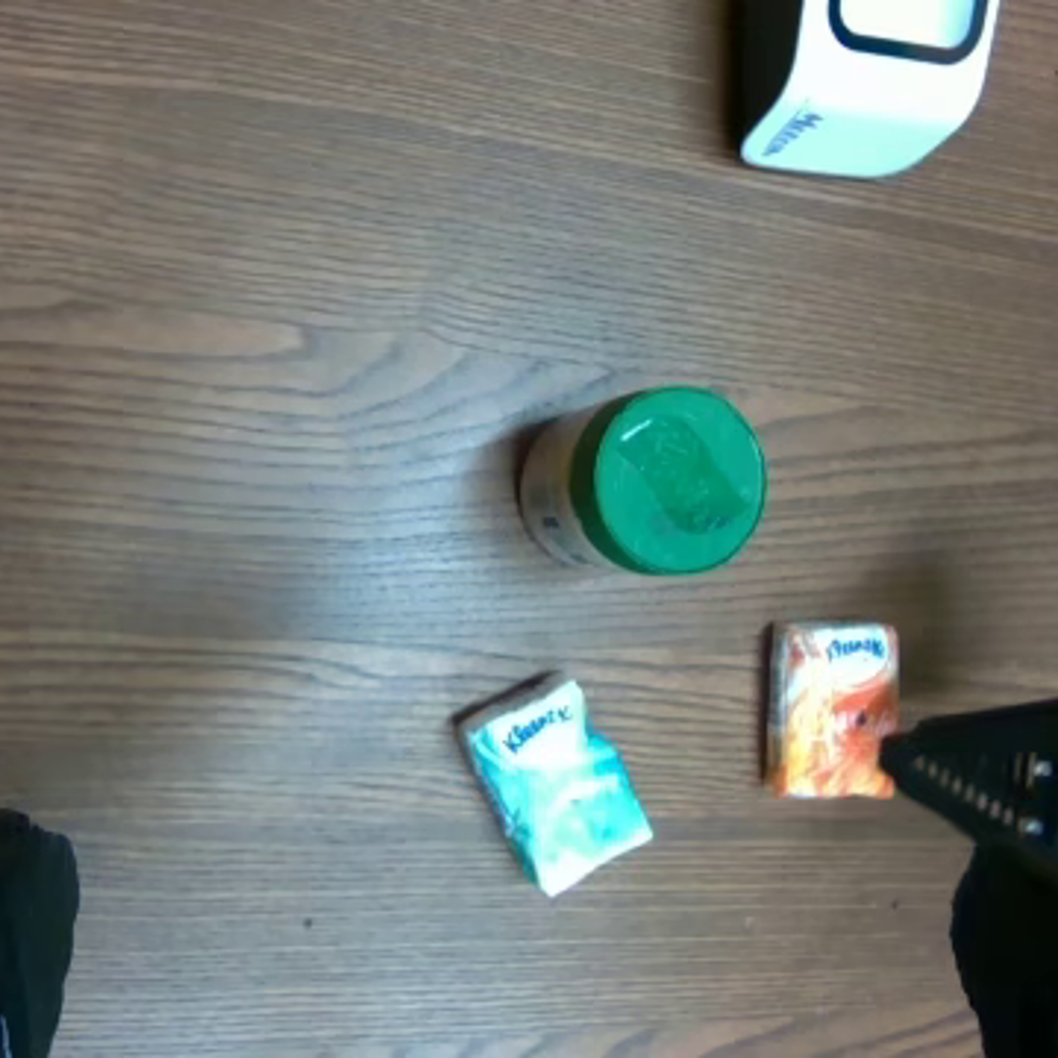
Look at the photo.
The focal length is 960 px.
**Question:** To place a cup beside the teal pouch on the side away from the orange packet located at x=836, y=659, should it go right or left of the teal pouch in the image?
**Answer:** left

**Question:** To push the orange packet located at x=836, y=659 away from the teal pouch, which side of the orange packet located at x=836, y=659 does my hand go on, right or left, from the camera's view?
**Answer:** left

